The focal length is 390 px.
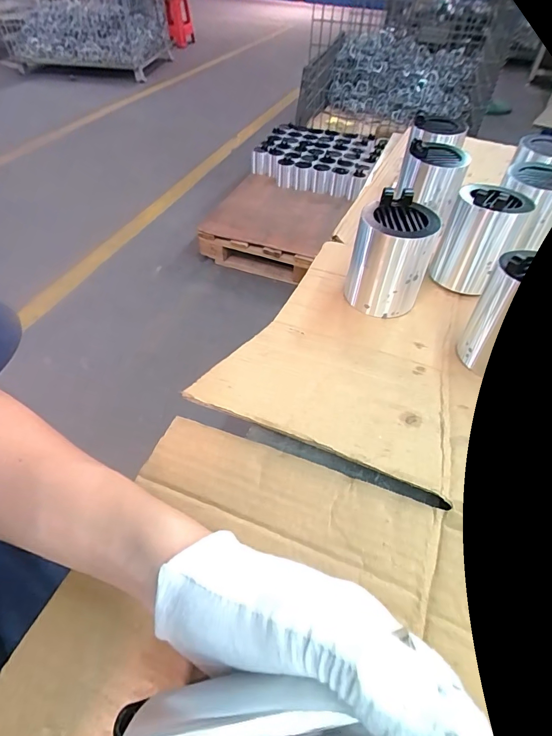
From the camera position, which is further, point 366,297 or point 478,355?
point 366,297

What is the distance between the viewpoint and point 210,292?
1.766 meters

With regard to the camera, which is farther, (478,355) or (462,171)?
(462,171)

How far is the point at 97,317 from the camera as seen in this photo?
1.650 metres

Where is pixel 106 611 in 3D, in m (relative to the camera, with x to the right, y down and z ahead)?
(-0.097, 0.139, 0.225)

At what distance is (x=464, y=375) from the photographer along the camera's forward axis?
1.382 ft

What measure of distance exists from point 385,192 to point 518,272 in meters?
0.177

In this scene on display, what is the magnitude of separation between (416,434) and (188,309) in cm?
149.5

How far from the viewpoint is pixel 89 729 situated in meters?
0.193

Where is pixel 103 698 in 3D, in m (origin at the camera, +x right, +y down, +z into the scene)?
(-0.088, 0.169, 0.201)

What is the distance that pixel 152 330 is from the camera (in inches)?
62.27

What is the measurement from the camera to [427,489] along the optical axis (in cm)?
26.0

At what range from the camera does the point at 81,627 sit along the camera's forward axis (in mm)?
221

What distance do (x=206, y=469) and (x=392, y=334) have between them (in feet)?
0.947

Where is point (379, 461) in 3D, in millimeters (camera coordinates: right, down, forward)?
(71, 64, 269)

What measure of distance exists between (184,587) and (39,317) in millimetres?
1673

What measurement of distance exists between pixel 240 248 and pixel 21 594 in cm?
161.3

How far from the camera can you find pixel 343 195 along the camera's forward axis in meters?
2.033

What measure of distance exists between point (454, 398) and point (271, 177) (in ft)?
6.871

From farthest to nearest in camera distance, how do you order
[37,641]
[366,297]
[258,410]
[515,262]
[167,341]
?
[167,341], [366,297], [515,262], [258,410], [37,641]

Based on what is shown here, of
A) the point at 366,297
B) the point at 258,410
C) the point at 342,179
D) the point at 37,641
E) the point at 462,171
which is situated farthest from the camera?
the point at 342,179

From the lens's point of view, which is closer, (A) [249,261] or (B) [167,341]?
(B) [167,341]

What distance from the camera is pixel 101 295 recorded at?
178.2 cm
